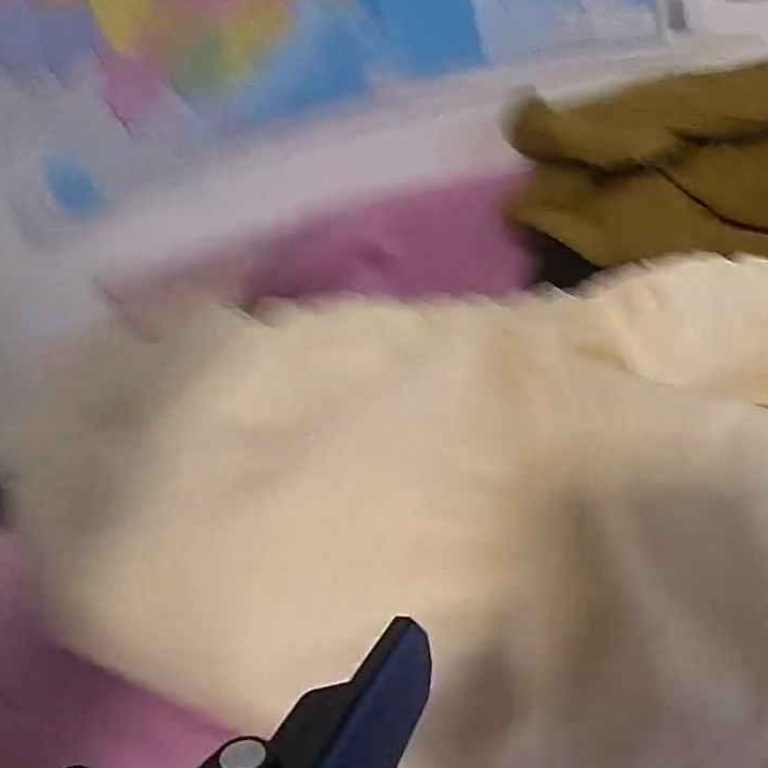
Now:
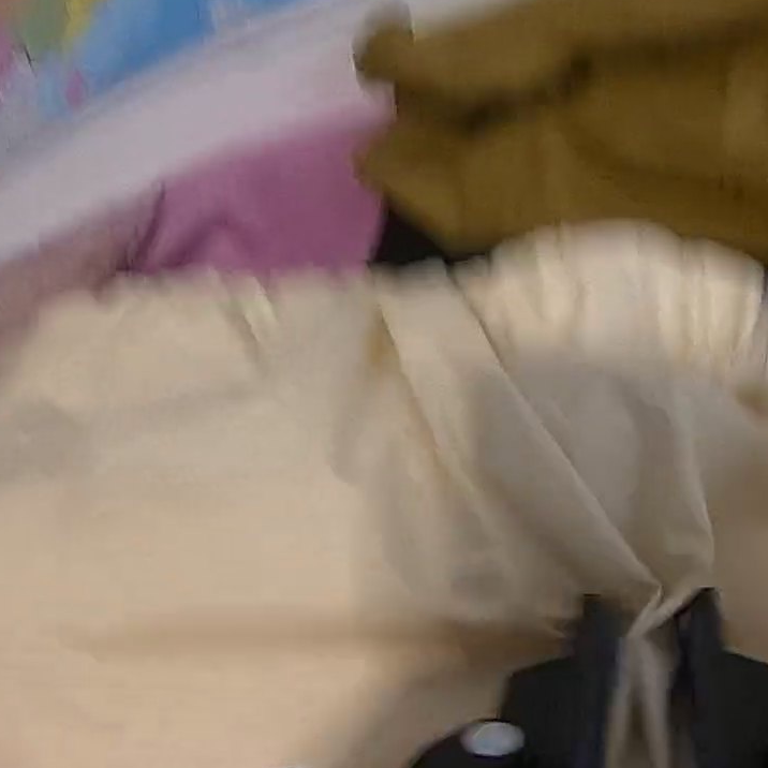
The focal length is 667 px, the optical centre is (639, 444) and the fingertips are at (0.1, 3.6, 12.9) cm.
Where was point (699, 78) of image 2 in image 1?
out of view
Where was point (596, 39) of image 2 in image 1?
[698, 123]
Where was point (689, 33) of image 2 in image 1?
[764, 120]
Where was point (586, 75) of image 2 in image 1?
[690, 149]
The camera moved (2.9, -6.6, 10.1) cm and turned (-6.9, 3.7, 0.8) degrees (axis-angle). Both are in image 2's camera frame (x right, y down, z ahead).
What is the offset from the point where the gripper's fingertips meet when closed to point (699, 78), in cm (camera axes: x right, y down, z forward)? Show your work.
Same point in image 1: out of view, so can't triangulate
Depth ≈ 25.1 cm
Right of the camera ≈ 2.6 cm
Down from the camera ≈ -15.5 cm
From the fingertips = (right, down, depth) − fingertips = (2.6, -15.5, 25.1) − (0.1, 3.6, 12.9) = (2.5, -19.1, 12.2) cm
Between the fingers? no
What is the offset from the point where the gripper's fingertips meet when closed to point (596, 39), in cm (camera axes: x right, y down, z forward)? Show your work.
Same point in image 1: (698, 123)
Lens distortion: too large to triangulate
Depth ≈ 25.9 cm
Right of the camera ≈ -1.9 cm
Down from the camera ≈ -18.2 cm
From the fingertips = (right, down, depth) − fingertips = (-1.9, -18.2, 25.9) − (0.1, 3.6, 12.9) = (-2.0, -21.8, 13.0) cm
Between the fingers? no
